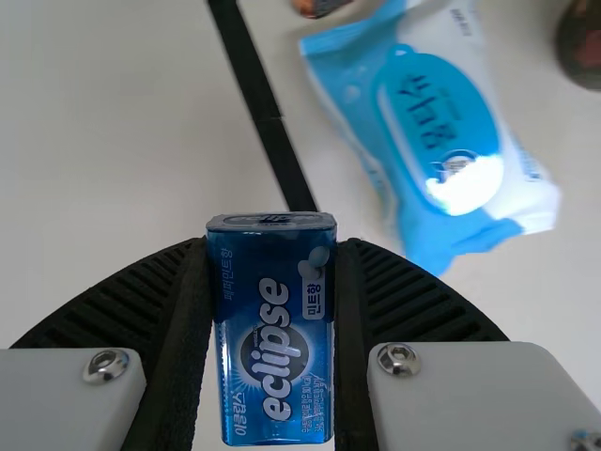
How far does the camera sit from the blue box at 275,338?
Around 110 mm.
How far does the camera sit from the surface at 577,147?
Around 216 mm.
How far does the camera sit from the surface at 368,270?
Around 100 mm.
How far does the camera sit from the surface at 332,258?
Around 107 mm.
